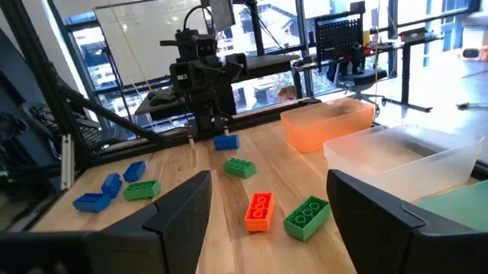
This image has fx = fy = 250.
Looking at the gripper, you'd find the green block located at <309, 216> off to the right in this shot.
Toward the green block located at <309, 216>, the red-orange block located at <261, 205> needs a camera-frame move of 6.0 centimetres right, 0.3 centimetres down and 4.1 centimetres back.
